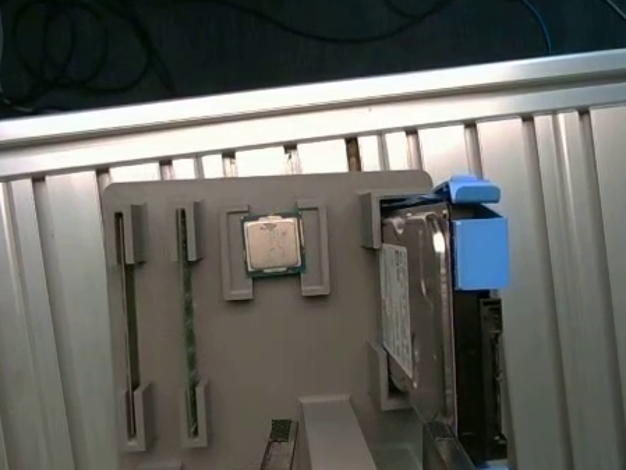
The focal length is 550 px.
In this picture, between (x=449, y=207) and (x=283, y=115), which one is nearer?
(x=449, y=207)

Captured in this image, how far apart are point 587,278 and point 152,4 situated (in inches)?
43.84

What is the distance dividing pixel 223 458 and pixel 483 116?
277 mm

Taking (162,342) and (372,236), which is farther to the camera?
(162,342)

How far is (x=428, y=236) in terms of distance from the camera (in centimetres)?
21.6

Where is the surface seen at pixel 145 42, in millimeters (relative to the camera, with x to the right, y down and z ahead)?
(-360, -414, 1192)

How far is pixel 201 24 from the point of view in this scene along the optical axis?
1198 mm

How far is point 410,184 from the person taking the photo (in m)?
0.351

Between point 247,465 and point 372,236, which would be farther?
point 247,465

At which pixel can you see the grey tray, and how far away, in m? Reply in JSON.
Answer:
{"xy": [301, 361], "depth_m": 0.349}

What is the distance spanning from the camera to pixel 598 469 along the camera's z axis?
0.368 metres

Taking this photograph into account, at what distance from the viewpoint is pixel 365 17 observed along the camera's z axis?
1.222 meters

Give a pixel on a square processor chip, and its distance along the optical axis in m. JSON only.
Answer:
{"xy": [272, 243], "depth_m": 0.336}

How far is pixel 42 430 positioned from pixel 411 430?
23.4 cm

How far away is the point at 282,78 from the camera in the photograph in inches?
47.64

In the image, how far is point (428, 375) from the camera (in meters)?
0.229

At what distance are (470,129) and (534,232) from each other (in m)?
0.081

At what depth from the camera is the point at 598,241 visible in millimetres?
367

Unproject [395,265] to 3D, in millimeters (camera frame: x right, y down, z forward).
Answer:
(43, 16, 285)

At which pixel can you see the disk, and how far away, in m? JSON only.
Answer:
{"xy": [420, 313], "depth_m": 0.235}
